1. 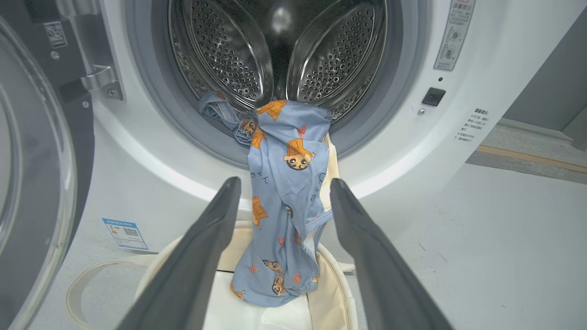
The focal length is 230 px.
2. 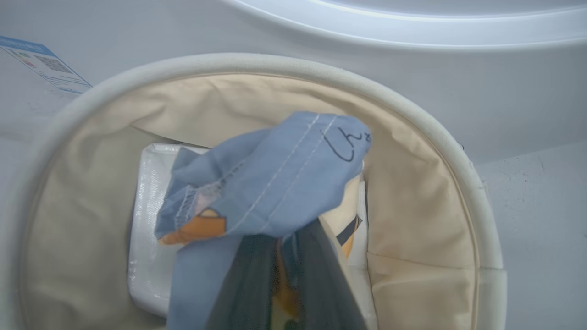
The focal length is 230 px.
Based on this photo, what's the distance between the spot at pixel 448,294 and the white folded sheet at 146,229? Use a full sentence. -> The vector from the spot at pixel 448,294 to the white folded sheet at 146,229 has a length of 274 millimetres.
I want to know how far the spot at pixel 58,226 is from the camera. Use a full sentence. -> Looking through the camera, the spot at pixel 58,226 is about 167 millimetres away.
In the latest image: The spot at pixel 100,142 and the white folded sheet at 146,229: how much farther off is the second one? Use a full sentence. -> The camera's distance to the white folded sheet at 146,229 is greater than its distance to the spot at pixel 100,142 by 40 millimetres.
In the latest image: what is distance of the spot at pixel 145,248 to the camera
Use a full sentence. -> The range from the camera to the spot at pixel 145,248 is 226 millimetres.
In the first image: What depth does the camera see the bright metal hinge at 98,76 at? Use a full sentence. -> Measured from the camera, the bright metal hinge at 98,76 is 250 millimetres away.
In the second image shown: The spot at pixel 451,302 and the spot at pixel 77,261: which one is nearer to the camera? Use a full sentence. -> Out of the spot at pixel 451,302 and the spot at pixel 77,261, closest to the camera is the spot at pixel 451,302.
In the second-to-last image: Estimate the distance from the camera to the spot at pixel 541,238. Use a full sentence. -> Along the camera's viewing axis, the spot at pixel 541,238 is 821 millimetres out.
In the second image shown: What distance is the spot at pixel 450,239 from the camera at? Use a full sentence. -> The estimated depth of the spot at pixel 450,239 from the camera is 164 millimetres.
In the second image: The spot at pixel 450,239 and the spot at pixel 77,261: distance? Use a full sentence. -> The real-world distance between the spot at pixel 450,239 and the spot at pixel 77,261 is approximately 297 millimetres.
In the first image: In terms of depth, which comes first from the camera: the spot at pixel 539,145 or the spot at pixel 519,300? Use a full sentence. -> Of the spot at pixel 539,145 and the spot at pixel 519,300, the shallower in depth is the spot at pixel 519,300.
